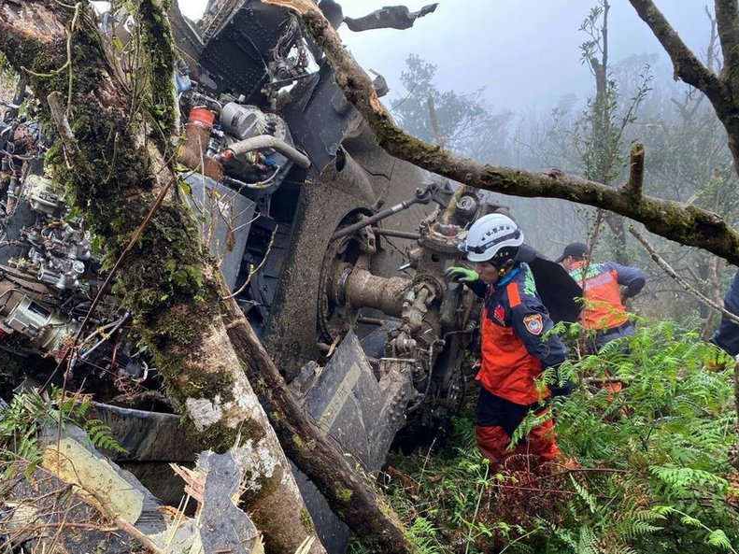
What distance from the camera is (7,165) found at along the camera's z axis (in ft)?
12.3

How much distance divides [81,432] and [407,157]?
218 cm

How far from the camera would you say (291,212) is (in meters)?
4.90

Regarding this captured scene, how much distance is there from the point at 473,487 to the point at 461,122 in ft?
98.0

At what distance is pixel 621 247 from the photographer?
367 inches

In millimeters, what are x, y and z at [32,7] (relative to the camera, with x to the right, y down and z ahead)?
(-1435, -1145, 2222)

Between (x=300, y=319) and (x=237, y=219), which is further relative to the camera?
(x=300, y=319)

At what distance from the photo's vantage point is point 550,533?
9.15 feet

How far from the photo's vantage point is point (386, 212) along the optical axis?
5.30 m

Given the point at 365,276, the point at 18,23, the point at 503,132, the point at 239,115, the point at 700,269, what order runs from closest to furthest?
the point at 18,23 < the point at 239,115 < the point at 365,276 < the point at 700,269 < the point at 503,132

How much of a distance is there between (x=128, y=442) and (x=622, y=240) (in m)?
8.59

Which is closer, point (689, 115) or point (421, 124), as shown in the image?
point (689, 115)

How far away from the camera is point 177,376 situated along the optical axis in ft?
7.55

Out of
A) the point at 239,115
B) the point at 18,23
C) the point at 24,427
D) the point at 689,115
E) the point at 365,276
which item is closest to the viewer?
the point at 18,23

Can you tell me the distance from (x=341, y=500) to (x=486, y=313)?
80.5 inches

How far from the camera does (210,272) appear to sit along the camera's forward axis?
2.49m

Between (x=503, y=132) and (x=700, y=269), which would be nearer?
(x=700, y=269)

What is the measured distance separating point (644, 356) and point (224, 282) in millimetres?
2236

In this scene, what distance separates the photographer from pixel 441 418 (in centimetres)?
486

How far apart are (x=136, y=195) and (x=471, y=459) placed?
116 inches

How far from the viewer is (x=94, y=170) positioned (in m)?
2.27

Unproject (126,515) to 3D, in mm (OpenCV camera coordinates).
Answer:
(-1096, 1074, 2375)

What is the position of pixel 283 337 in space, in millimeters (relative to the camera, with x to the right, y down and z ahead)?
(-771, 542, 4774)
